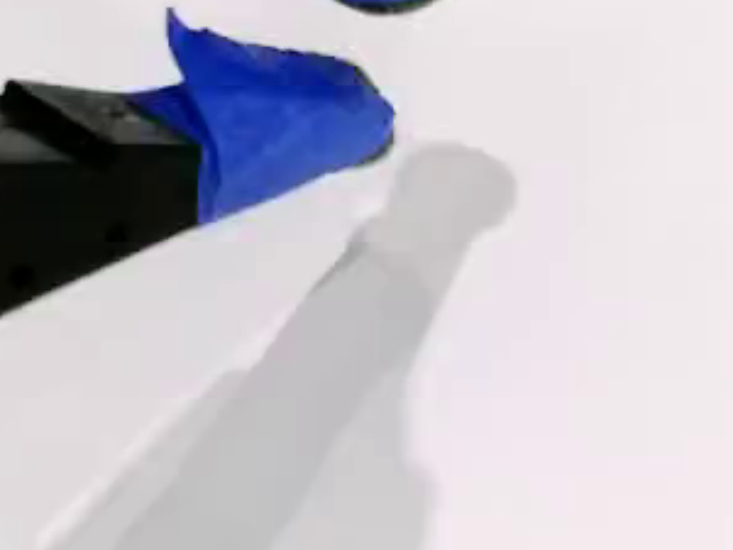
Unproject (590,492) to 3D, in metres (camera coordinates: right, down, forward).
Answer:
(0.025, 0.026, 0.120)

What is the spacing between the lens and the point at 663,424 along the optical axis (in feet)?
0.40

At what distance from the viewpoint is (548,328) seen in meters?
0.13

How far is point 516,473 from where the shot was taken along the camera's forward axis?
0.413 ft

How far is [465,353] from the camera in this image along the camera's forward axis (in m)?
0.14

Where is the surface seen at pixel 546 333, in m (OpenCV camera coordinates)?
(0.023, 0.008, 0.134)

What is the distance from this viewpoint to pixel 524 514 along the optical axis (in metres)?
0.12

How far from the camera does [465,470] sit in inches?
5.10

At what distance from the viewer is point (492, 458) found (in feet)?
0.42

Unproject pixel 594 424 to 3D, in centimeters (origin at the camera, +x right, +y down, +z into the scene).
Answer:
(2.7, 1.9, 12.4)

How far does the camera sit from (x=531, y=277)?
140mm

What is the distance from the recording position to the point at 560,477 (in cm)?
12.3
